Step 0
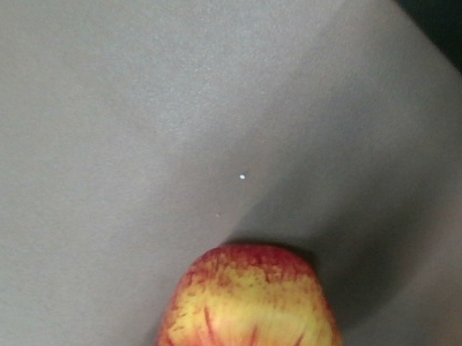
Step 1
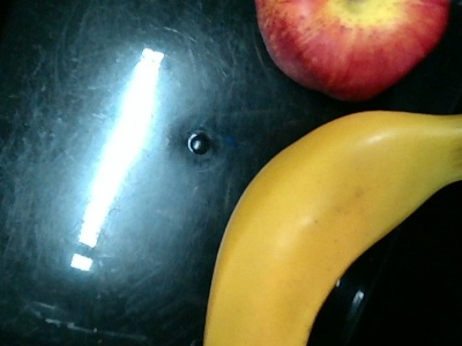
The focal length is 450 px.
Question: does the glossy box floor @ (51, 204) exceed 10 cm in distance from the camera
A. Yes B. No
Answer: A

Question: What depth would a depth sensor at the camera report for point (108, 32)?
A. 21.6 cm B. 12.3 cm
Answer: A

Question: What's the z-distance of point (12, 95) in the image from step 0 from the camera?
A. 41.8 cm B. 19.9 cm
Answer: B

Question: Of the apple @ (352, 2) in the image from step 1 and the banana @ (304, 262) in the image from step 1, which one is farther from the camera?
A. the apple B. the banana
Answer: A

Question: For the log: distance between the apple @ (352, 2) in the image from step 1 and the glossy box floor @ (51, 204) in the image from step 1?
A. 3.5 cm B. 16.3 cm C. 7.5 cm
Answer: B

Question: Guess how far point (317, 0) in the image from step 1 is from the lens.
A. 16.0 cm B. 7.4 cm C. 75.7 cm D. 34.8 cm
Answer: A

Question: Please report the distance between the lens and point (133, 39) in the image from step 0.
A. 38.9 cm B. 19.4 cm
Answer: B

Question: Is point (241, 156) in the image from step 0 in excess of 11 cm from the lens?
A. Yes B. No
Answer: A

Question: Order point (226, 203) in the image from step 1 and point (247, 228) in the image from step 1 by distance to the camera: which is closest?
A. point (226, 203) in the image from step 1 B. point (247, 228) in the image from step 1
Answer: B

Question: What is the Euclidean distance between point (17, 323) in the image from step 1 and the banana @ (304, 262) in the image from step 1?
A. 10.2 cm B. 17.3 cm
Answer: B

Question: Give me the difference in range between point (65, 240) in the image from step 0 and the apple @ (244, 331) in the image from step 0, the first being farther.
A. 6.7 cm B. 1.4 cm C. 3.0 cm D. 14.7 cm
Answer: A

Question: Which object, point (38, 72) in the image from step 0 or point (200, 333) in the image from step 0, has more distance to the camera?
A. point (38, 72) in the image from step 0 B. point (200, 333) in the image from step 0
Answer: A

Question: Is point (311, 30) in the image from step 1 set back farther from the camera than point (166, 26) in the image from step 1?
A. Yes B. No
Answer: B

